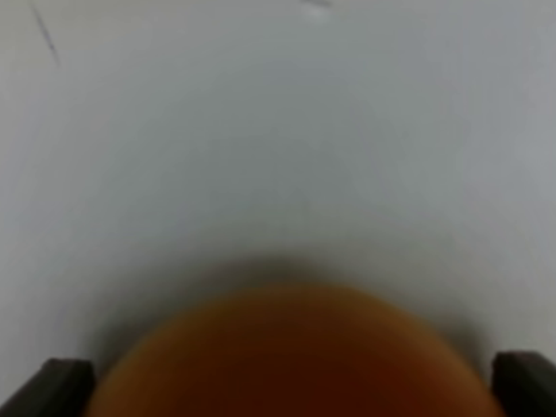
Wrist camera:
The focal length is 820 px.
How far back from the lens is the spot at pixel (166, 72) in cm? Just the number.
10.9
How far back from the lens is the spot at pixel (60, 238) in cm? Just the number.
11.0
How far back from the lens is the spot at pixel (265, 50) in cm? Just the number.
11.0
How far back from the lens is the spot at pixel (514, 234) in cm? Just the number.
11.5
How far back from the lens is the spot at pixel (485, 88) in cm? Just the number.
11.3
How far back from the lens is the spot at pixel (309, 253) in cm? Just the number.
11.3
